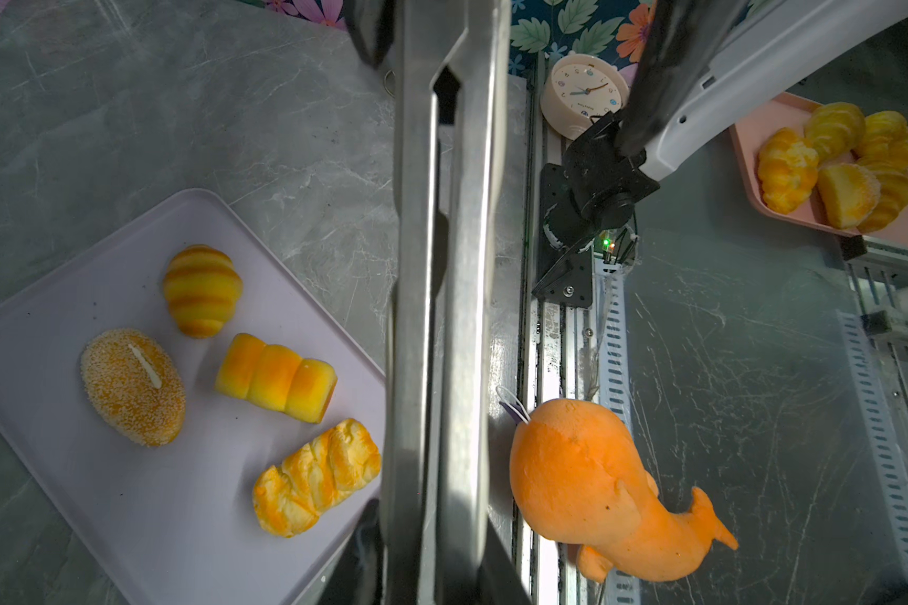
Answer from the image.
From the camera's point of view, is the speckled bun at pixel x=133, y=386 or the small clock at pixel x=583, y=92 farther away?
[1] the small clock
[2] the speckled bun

[1]

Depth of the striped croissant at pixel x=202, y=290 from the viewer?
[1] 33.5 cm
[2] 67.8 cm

[1]

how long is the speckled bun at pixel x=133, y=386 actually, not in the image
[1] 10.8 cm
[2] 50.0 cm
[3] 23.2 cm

[1]

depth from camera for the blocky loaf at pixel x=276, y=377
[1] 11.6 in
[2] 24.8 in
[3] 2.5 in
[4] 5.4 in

[1]

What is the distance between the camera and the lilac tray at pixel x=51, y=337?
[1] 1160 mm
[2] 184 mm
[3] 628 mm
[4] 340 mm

[4]

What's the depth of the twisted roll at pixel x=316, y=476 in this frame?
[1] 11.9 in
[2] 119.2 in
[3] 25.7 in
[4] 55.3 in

[1]

